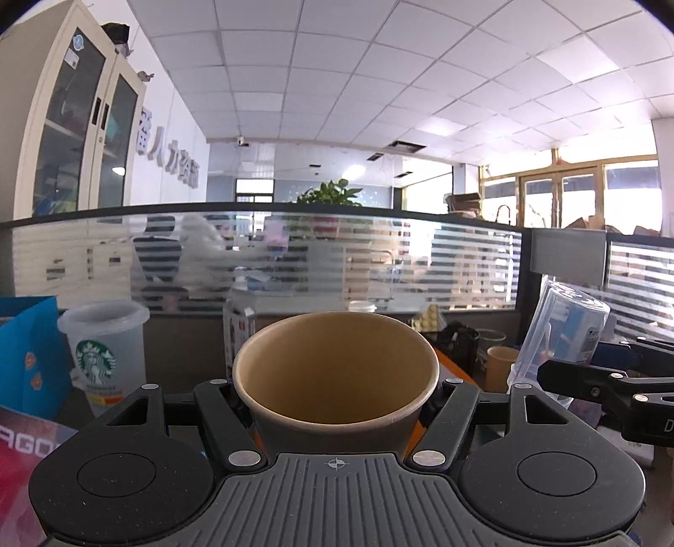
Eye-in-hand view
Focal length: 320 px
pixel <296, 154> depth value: 5.0 metres.
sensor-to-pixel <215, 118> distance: 3.5 metres.
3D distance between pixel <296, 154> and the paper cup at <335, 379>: 5.5 metres.
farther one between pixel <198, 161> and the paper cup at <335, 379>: Pixel <198, 161>.
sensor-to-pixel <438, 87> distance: 2.6 metres.
